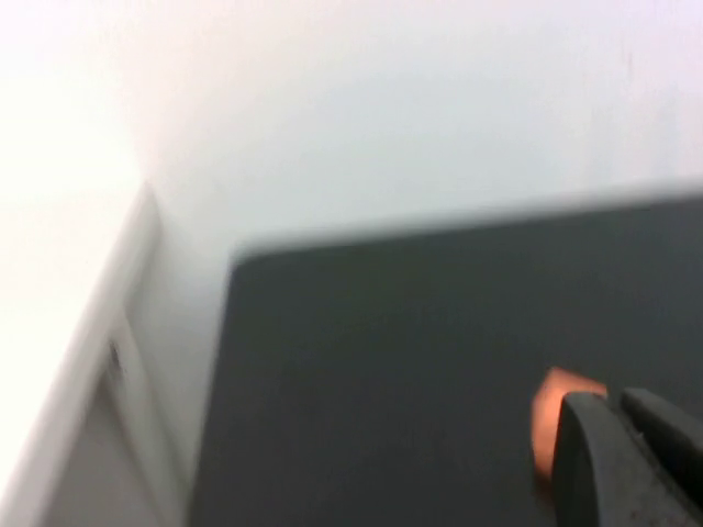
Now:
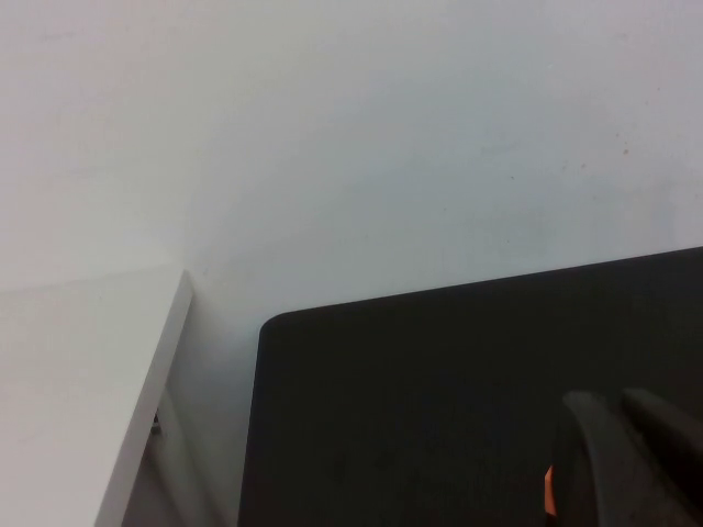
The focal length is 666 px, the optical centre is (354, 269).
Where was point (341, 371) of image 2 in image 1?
[315, 302]
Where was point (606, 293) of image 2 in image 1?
[602, 233]
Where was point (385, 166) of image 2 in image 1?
[373, 83]
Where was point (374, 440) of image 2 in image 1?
[347, 370]
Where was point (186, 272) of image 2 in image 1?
[152, 193]
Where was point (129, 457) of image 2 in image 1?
[76, 372]
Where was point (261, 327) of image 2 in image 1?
[233, 258]
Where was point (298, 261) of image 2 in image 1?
[274, 187]
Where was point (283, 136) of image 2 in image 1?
[263, 42]
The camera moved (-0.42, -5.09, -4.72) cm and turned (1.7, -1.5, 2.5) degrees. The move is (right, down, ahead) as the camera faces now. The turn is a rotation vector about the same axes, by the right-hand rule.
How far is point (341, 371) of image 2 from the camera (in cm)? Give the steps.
In image 1: (315, 302)
Lens distortion: small
Without the rotation = (315, 302) rotated by (-1.7, 1.5, -2.5) degrees = (334, 323)
Shift in y = 323 - 371 = -48 px
Pixels from centre = 323 - 269 = 54 px
Depth = (focal length · move down - pixels from centre · move ahead) / shift = (666 · (-5.09) - 54 · (-4.72)) / (-48) = (-3389.94 - (-254.88)) / (-48) = -3135.06 / (-48) = 65.3 cm
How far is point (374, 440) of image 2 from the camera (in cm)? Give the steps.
In image 1: (347, 370)
Lens distortion: small
Without the rotation = (347, 370) rotated by (-1.7, 1.5, -2.5) degrees = (369, 390)
Shift in y = 390 - 440 = -50 px
Pixels from centre = 390 - 269 = 121 px
Depth = (focal length · move down - pixels from centre · move ahead) / shift = (666 · (-5.09) - 121 · (-4.72)) / (-50) = (-3389.94 - (-571.12)) / (-50) = -2818.82 / (-50) = 56.4 cm
